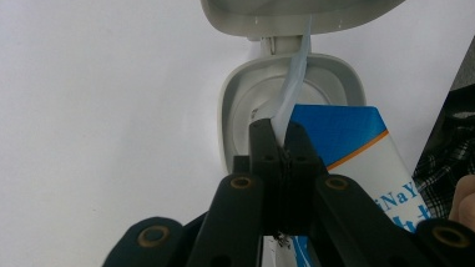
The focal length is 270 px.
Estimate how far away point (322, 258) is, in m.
0.078
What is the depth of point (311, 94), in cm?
15.3
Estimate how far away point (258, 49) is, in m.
0.226
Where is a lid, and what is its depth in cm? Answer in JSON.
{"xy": [254, 18], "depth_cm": 11.6}
